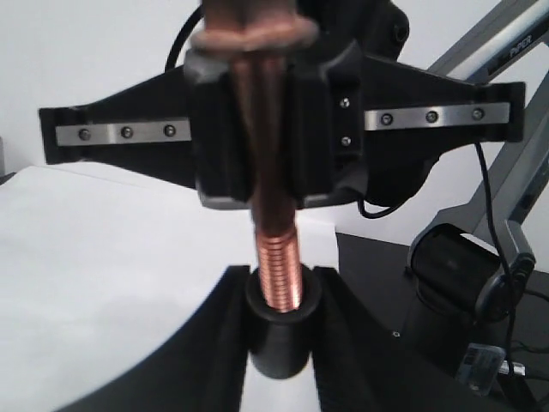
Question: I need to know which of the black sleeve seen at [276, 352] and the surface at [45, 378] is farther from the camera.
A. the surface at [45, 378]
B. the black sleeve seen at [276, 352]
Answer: A

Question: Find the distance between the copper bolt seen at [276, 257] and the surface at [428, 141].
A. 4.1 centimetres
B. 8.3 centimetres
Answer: B

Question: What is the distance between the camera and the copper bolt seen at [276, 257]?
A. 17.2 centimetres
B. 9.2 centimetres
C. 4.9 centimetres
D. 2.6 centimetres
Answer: B

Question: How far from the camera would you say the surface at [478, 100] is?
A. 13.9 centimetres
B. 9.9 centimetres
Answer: A

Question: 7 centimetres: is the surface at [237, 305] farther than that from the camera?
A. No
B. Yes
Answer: B

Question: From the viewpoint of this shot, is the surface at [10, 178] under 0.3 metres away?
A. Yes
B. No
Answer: B

